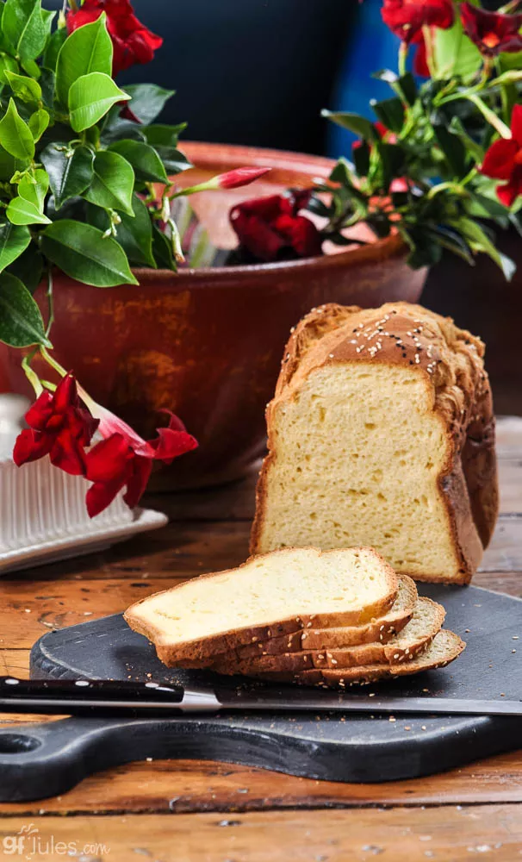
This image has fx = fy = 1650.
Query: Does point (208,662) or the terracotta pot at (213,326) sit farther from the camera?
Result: terracotta pot at (213,326)
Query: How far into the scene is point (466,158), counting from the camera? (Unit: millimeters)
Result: 1252
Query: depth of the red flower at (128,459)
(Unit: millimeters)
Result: 1030
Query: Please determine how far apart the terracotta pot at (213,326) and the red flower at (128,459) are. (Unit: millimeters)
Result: 168
